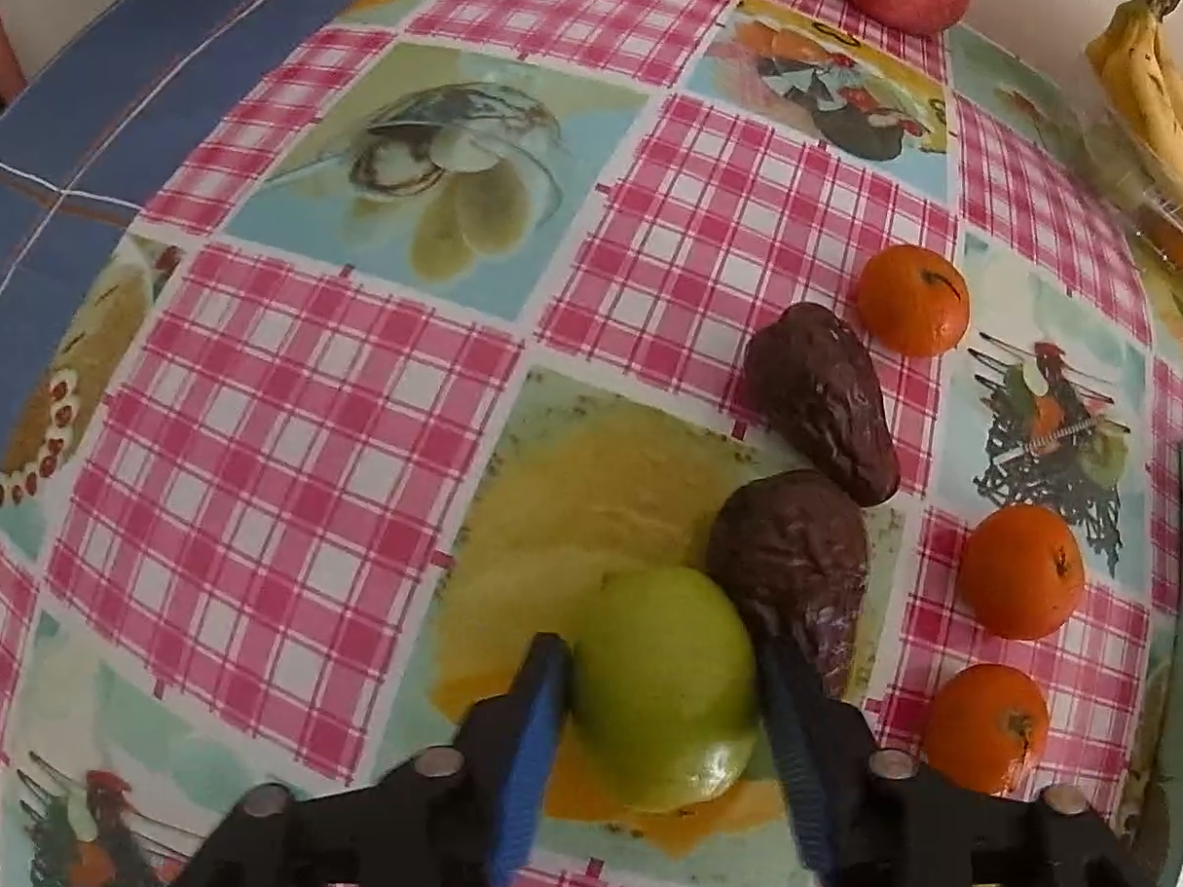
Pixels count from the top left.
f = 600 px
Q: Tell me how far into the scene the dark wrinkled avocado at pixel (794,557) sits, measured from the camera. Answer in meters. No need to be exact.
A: 0.12 m.
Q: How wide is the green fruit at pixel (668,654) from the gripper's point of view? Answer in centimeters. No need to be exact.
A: I'd estimate 4 cm.
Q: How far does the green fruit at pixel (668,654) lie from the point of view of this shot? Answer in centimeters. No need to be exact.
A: It's roughly 11 cm from the lens.
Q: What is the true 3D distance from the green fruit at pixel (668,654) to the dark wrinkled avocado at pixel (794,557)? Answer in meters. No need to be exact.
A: About 0.04 m apart.
